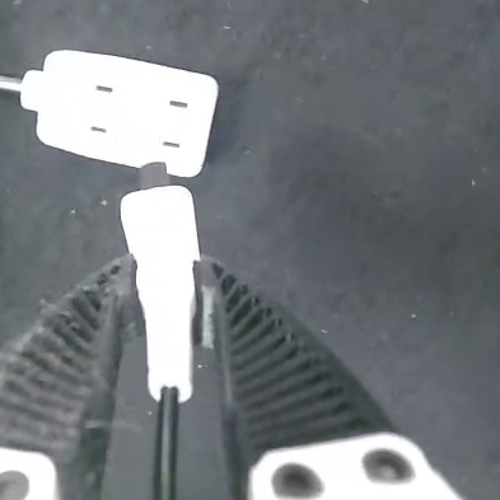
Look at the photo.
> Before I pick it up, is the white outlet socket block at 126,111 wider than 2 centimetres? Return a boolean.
True
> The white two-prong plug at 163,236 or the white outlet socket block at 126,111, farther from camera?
white outlet socket block
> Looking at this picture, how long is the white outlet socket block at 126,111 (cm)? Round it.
6
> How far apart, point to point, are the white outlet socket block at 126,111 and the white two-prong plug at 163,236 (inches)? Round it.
2
